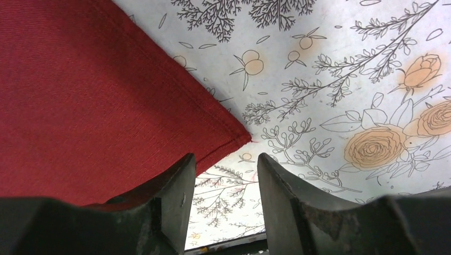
The cloth seen at <108, 111>, left of the hand or right of it? Format: JSON
Answer: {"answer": "left"}
Report the distance the cloth seen at <108, 111> lies ahead of the fingertips along the gripper's heading. Use cm. Format: JSON
Answer: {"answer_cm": 3.0}
